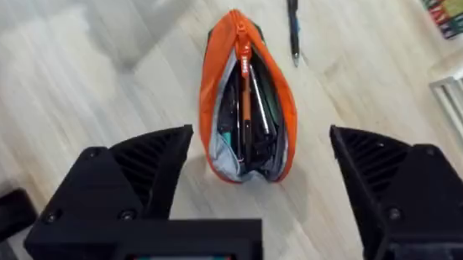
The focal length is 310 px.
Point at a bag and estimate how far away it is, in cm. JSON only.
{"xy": [248, 115], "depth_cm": 40.0}
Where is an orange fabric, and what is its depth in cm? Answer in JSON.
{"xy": [223, 37], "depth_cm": 37.6}
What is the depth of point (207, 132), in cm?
35.7
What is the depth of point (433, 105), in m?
0.505
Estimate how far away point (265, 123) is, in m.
0.406
